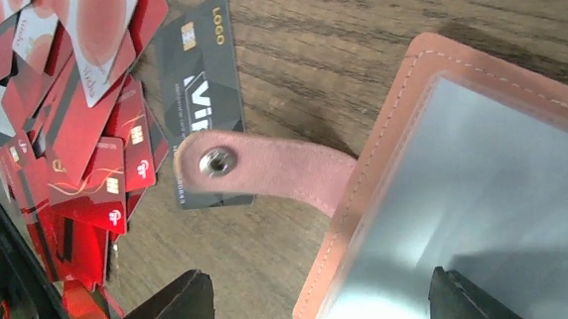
**Question:** Up or down: where is the pink-white card @ 94,1 in the image relative to the red credit card @ 128,122?
**Answer:** up

**Question:** Which sideways direction is toward the pink-white card @ 94,1 for the gripper, left or right?
**Answer:** left

**Question:** Say left or right: where is the red credit card @ 128,122 relative to the gripper in the picture?
**Answer:** left

**Question:** Is 6 cm forward too short, in the sense that the gripper's fingertips would stop short of the red credit card @ 128,122?
**Answer:** yes

**Question:** Does 30 cm of forward motion undershoot the pink-white card @ 94,1, in terms of where the gripper's fingertips end up?
**Answer:** no

